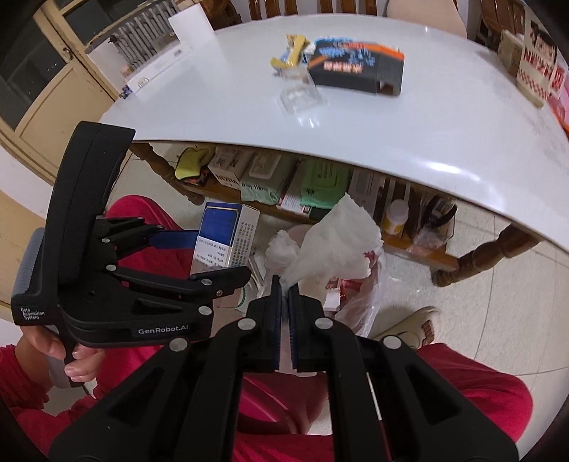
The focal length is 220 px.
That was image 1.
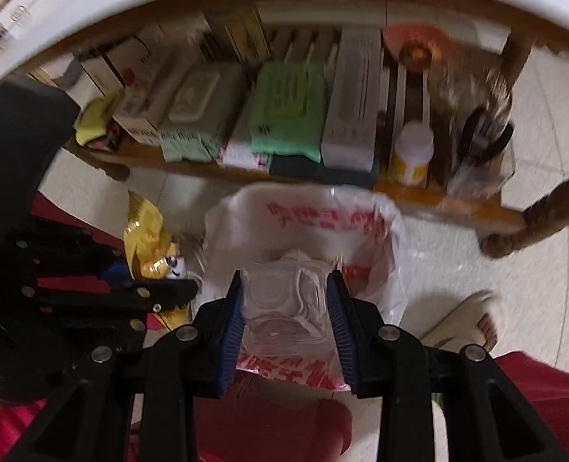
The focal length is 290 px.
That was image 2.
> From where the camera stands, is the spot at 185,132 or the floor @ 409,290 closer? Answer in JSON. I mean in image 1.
{"answer": "spot at 185,132"}
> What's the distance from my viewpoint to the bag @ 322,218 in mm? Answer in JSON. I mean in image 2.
{"answer_mm": 392}
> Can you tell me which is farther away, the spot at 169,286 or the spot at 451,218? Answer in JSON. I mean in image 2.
{"answer": "spot at 451,218"}
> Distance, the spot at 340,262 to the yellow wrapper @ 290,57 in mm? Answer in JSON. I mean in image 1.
{"answer_mm": 225}
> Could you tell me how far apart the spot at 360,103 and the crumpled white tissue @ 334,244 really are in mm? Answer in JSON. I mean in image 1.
{"answer_mm": 139}
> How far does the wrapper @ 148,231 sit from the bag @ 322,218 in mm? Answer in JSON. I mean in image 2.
{"answer_mm": 285}
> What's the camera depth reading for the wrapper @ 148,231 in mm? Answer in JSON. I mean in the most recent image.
{"answer_mm": 134}
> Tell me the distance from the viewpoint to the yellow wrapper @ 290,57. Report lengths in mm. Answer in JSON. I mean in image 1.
{"answer_mm": 192}
